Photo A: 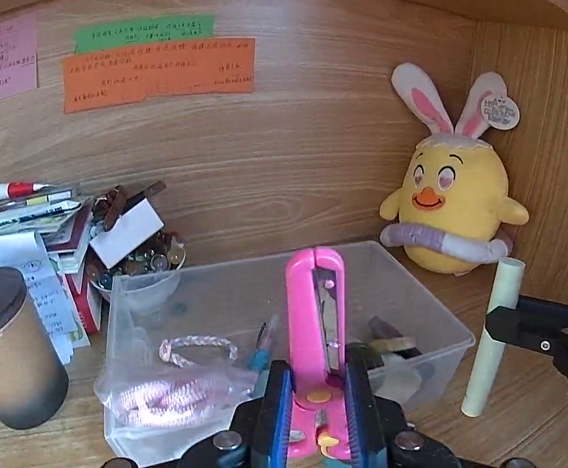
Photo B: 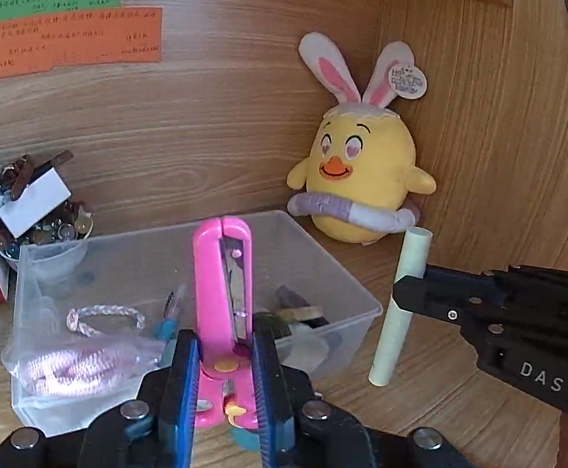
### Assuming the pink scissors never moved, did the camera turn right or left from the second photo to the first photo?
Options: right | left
left

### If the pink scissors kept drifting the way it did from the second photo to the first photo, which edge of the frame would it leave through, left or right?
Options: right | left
right

